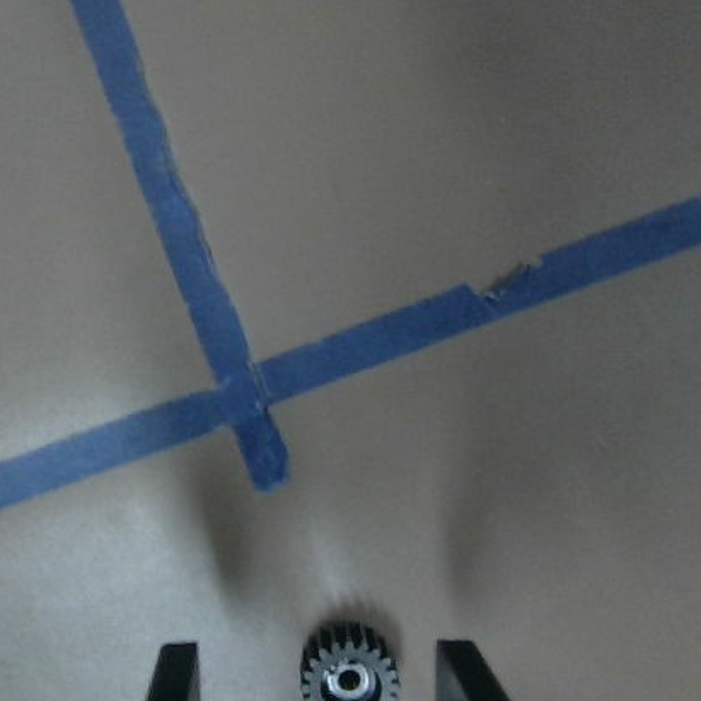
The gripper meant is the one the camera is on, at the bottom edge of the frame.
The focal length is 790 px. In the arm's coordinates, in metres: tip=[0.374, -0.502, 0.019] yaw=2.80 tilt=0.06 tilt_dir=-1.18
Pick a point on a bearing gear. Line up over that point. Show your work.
Bearing gear: at (347, 669)
Where the gripper would land: (315, 658)
Error right in the image ≈ 0.007 m
Error up in the image ≈ -0.003 m
Image right, in the arm's axes = (cos(yaw), sin(yaw)) = (cos(2.80), sin(2.80)) = (-0.942, 0.335)
Image up, in the arm's axes = (-sin(yaw), cos(yaw)) = (-0.335, -0.942)
Move = error right × image right + error up × image up = 0.007 × (-0.942, 0.335) + (-0.003) × (-0.335, -0.942) = (-0.006, 0.005) m
Target = tip + move = (0.374, -0.502) + (-0.006, 0.005) = (0.368, -0.497) m
Length of the move = √((-0.006)² + 0.005²) = 0.008 m
Lined up before the move (within 0.02 m)? 0.008 < 0.02, so yes
